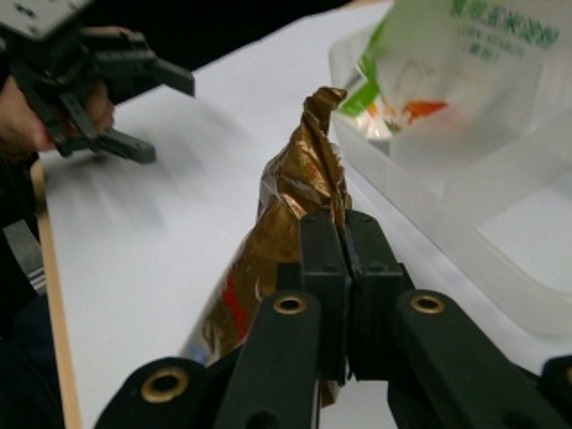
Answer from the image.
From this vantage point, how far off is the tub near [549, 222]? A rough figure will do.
0.24 m
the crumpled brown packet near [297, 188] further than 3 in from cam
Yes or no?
yes
